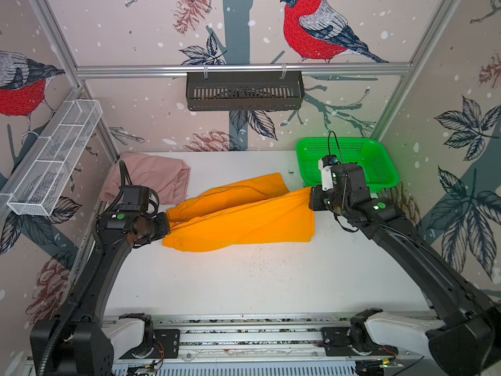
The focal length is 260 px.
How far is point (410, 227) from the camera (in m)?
0.499
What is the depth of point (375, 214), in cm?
52.4
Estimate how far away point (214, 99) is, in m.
1.062
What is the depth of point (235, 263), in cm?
89.7
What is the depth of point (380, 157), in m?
1.112
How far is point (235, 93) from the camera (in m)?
1.068
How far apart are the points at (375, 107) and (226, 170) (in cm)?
66.9
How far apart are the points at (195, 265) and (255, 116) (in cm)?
64.9
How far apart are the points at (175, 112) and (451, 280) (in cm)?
99.3
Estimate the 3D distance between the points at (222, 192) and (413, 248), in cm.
66.8
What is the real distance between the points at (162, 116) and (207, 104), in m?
0.283
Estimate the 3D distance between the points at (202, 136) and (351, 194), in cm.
77.1
